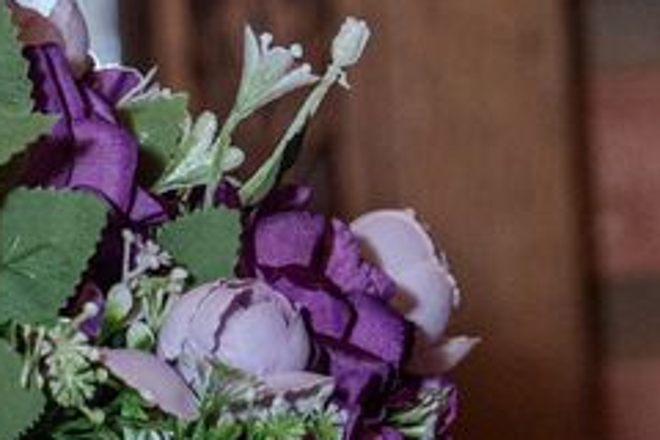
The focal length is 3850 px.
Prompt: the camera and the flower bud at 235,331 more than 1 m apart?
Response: no

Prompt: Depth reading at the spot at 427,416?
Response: 0.754 m

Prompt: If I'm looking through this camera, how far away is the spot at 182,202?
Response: 0.759 m

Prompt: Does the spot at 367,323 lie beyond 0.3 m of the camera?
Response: yes

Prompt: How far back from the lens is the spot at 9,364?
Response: 0.698 m

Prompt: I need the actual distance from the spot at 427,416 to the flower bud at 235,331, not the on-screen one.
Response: 0.067 m

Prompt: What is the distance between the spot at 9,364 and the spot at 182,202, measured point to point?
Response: 0.076 m

